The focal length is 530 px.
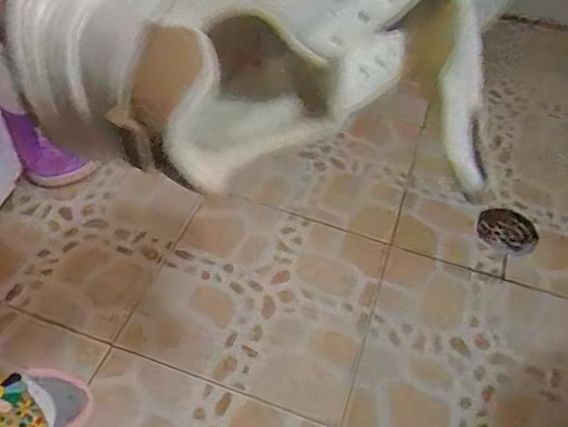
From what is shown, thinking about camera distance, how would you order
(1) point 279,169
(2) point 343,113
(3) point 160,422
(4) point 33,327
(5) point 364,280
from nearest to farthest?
(2) point 343,113 < (3) point 160,422 < (4) point 33,327 < (5) point 364,280 < (1) point 279,169

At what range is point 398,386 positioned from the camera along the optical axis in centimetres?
65.1

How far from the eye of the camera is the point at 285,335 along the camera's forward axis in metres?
0.686

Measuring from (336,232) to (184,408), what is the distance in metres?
0.335

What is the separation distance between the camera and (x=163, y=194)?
0.821 meters

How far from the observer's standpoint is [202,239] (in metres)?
0.773

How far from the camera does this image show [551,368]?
0.667 m

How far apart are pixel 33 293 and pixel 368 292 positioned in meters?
0.454

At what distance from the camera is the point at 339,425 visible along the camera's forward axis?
2.035 ft

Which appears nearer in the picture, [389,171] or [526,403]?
[526,403]

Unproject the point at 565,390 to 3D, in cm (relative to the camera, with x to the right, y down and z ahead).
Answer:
(34.5, 21.6, 64.7)

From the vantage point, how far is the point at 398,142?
912 millimetres

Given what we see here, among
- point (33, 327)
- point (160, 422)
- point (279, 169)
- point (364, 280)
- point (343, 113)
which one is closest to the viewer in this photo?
point (343, 113)

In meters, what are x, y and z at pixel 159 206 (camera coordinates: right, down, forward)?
(-0.192, -0.011, 0.813)

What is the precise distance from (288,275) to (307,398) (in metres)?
0.173

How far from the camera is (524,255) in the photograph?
2.564 feet

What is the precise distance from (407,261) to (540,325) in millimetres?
194

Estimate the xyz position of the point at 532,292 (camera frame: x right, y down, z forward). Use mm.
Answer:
(352, 112, 748)

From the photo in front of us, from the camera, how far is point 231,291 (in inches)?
28.50

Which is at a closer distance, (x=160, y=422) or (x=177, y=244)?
(x=160, y=422)

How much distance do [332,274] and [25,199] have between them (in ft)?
1.555

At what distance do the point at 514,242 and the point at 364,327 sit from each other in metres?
0.282
